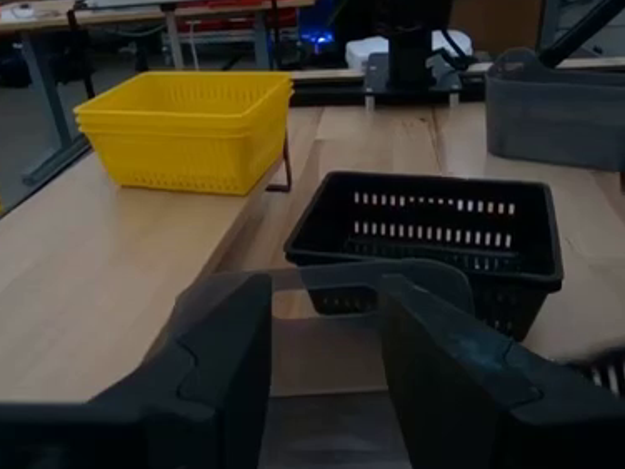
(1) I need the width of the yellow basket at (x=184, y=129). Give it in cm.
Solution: 16.7 centimetres
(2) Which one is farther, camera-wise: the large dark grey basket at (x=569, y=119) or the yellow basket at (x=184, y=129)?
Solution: the large dark grey basket
